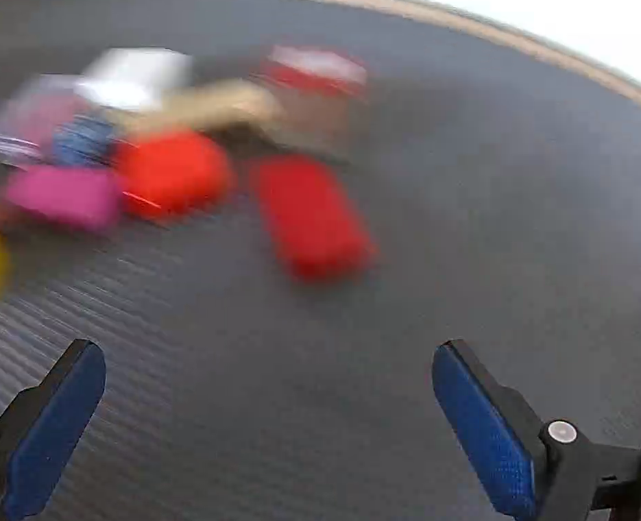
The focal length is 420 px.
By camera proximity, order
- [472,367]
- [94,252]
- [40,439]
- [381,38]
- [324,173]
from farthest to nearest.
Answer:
[381,38], [324,173], [94,252], [472,367], [40,439]

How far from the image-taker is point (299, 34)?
298mm

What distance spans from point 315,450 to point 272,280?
0.070m

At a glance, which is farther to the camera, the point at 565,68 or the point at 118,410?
the point at 565,68

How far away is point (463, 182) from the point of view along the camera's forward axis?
21.9 centimetres

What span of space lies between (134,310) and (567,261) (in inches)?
8.30

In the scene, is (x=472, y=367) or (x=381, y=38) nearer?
(x=472, y=367)

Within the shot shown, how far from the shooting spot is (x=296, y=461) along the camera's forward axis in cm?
13.3

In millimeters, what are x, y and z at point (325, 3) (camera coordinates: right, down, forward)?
(12, -239, 341)

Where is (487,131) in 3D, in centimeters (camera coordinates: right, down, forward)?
(11.1, -8.1, 25.0)

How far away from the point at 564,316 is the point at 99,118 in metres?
0.255

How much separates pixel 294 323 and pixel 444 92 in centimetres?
20.3

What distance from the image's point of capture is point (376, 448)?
0.139 meters

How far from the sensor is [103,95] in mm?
192

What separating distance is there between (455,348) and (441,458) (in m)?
0.063

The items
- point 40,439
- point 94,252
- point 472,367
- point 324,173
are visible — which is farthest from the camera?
point 324,173

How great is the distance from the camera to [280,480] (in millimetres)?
129

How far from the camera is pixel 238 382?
145 millimetres

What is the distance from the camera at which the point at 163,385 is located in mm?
139

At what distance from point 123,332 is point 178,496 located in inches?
2.61

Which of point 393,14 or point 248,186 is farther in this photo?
point 393,14

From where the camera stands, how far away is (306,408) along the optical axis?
0.144m

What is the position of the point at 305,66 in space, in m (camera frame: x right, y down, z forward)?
(-0.006, -0.093, 0.187)
